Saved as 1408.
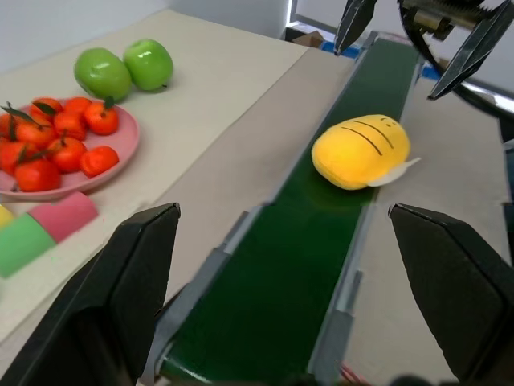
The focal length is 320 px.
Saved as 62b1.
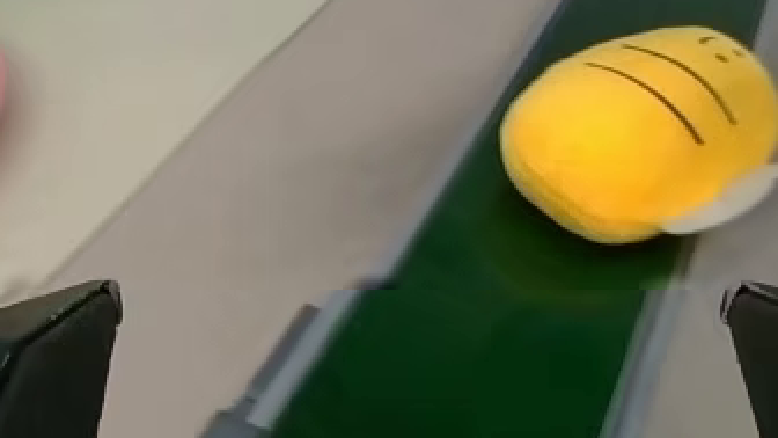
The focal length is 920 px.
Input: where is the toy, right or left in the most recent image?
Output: Right.
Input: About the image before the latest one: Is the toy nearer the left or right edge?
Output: Right.
